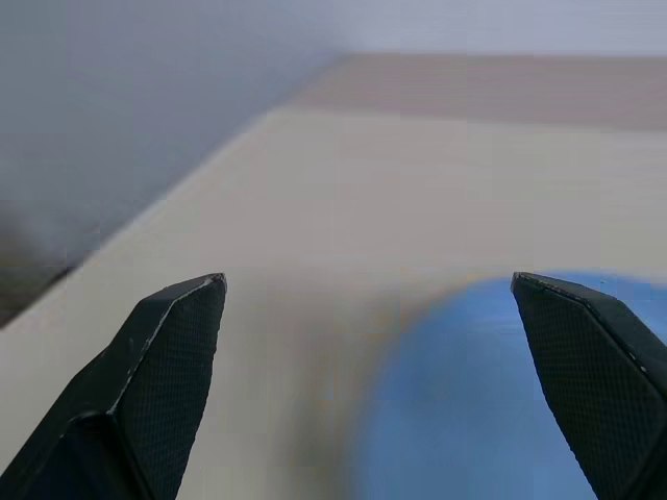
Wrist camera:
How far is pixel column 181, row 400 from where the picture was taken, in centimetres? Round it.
approx. 7cm

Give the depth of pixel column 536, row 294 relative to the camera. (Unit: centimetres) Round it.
approx. 9cm

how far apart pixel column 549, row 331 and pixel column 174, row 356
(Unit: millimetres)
approx. 75mm

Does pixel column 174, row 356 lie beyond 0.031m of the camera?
yes

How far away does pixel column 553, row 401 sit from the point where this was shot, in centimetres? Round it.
approx. 8cm

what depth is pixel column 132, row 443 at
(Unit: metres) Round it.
approx. 0.06m

